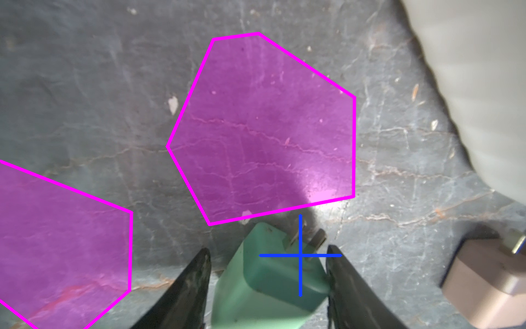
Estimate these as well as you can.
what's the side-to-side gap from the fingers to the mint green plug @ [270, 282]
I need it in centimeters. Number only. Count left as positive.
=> -0.2
